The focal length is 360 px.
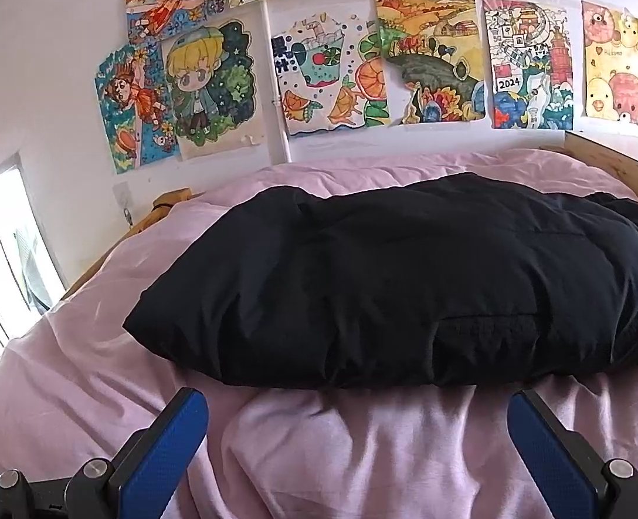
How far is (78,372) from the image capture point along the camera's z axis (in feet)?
0.767

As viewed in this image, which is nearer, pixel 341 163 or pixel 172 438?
pixel 172 438

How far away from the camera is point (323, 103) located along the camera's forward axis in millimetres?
804

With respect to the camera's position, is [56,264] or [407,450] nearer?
[407,450]

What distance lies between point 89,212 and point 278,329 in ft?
3.567

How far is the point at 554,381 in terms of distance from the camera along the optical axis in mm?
207

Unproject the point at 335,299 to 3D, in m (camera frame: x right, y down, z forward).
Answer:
(0.009, 0.022, 0.196)

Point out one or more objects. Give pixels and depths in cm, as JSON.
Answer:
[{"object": "pink bed cover", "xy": [411, 479], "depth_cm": 17.5}, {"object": "large black padded garment", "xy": [434, 291], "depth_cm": 18.5}]

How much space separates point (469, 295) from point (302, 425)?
12.7 centimetres

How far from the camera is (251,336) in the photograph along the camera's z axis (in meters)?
0.188

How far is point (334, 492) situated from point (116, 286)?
363 millimetres

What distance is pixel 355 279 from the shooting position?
204 millimetres

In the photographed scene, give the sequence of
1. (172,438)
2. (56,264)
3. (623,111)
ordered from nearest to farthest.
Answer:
(172,438) → (623,111) → (56,264)

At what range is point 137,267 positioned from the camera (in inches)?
17.73

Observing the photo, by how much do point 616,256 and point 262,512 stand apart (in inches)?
10.97

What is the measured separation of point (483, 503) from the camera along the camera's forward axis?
158 mm

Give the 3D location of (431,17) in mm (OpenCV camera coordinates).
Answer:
(246, -587, 695)

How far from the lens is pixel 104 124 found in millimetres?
876
